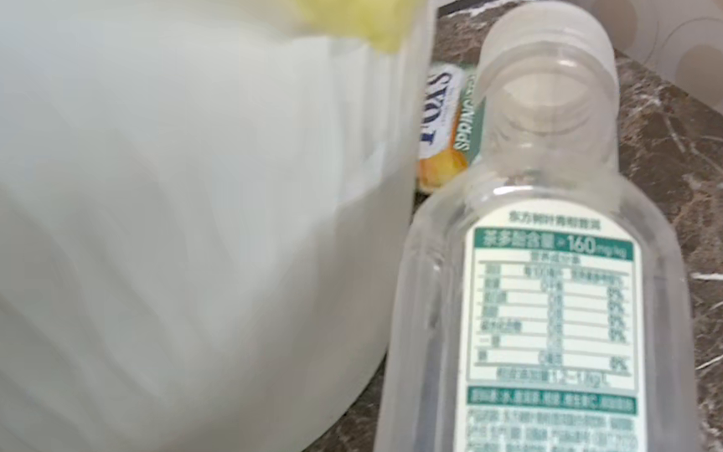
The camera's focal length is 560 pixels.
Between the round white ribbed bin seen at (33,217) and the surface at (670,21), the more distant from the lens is the surface at (670,21).
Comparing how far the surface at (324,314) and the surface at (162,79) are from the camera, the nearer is the surface at (162,79).
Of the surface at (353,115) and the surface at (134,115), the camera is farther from the surface at (353,115).
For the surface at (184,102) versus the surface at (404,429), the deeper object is the surface at (184,102).
